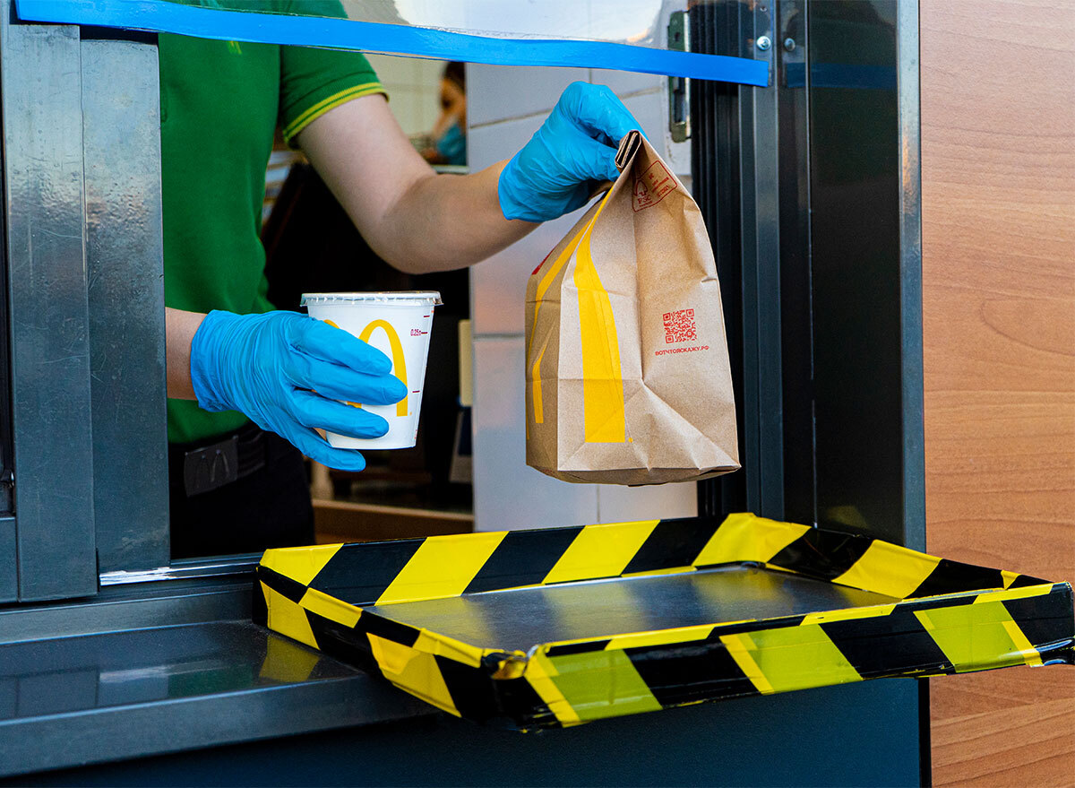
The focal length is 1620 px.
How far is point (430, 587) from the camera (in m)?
1.168
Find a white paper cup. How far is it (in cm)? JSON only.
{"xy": [394, 342], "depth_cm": 108.3}
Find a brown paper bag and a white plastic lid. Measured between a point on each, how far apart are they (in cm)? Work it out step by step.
Brown paper bag: pixel (629, 338), depth: about 112.1 cm
White plastic lid: pixel (376, 298), depth: about 107.1 cm
Difference in the image plane: about 17.1 cm
Depth difference = 112.1 - 107.1 = 5.0 cm
Distance = sqrt(difference in the image plane^2 + depth difference^2) = sqrt(17.1^2 + 5.0^2) = 17.8 cm
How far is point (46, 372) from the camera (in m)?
1.077
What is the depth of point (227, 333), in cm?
116.3
